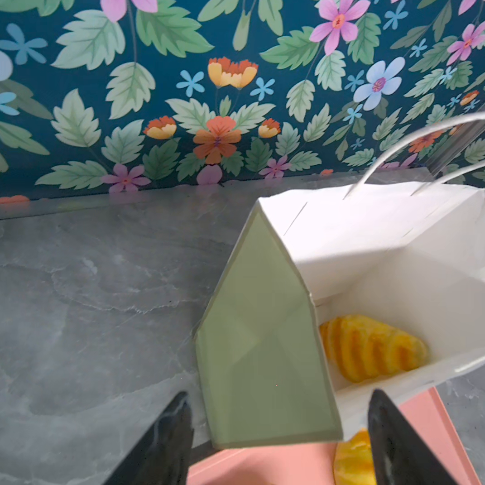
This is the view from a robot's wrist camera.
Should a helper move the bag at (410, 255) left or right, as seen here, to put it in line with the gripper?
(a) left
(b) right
(a)
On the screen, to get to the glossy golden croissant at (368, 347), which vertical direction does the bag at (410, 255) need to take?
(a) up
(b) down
(b)
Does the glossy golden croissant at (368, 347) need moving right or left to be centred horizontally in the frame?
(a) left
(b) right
(a)
